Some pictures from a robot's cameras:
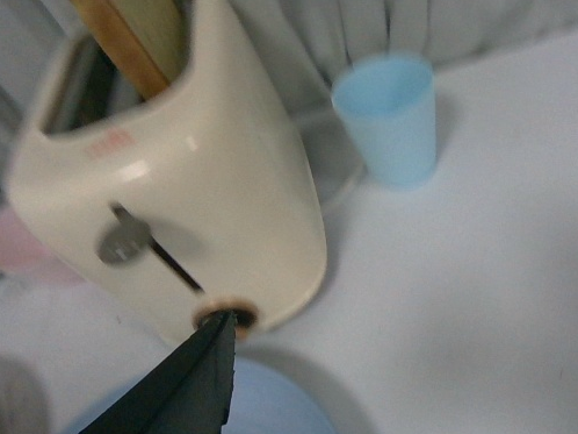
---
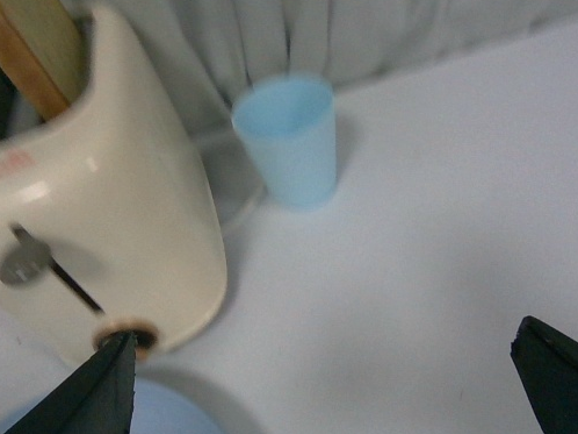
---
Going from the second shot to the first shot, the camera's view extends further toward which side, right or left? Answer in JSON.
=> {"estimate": "left"}
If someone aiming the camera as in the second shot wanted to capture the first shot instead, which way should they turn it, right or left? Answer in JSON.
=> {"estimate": "left"}
